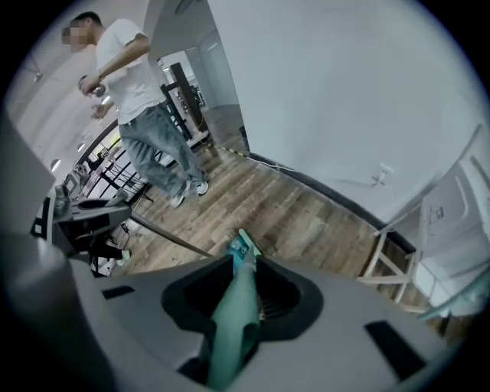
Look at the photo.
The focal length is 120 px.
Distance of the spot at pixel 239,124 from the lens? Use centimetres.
183
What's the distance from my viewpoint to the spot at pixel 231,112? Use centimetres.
249
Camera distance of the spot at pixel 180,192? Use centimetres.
105
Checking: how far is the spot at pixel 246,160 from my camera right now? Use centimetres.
120
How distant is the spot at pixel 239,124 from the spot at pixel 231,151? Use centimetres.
83
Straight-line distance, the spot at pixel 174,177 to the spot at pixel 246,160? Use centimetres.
74
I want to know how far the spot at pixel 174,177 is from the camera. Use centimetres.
95
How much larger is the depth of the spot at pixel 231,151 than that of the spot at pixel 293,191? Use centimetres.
51
